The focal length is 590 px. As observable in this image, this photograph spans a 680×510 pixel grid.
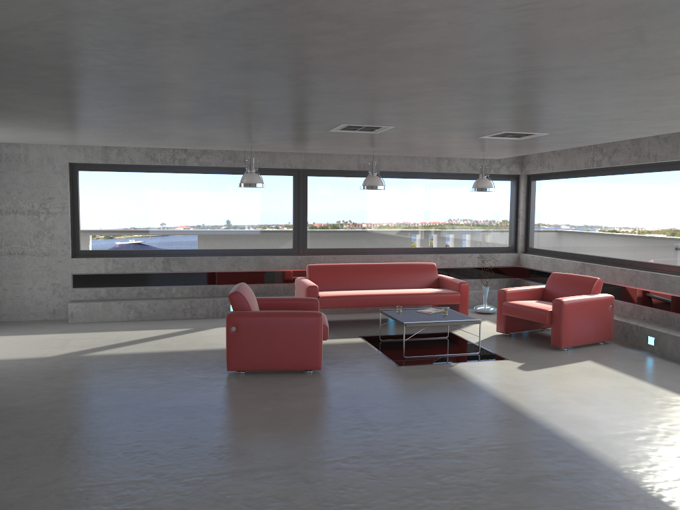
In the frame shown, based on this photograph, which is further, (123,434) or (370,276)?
(370,276)

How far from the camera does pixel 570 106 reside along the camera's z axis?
4752 millimetres

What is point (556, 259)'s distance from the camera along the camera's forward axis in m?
10.1

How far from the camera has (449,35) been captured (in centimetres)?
283

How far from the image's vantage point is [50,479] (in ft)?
12.7

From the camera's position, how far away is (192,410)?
522 cm

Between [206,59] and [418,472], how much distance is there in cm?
299

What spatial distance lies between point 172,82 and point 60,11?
4.69 ft

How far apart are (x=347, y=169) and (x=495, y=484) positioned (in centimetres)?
711

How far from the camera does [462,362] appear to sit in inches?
273

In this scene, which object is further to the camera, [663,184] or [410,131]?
[663,184]

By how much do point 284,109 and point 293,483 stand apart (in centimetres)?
300

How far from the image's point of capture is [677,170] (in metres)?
7.78

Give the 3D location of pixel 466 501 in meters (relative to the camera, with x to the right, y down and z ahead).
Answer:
(0.79, 1.53, 3.66)

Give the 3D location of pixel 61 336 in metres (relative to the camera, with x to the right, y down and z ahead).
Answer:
(-3.84, 1.12, 8.11)

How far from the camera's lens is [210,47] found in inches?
122

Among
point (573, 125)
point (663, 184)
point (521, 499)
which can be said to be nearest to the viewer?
point (521, 499)

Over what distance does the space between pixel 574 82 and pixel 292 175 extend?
6699mm

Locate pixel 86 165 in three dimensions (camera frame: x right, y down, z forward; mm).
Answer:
(-3996, -1419, 9289)

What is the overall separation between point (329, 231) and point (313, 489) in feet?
22.7

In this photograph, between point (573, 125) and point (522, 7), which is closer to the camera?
point (522, 7)

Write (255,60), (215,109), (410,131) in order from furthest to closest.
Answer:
(410,131) → (215,109) → (255,60)

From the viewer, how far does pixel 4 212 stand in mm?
8987
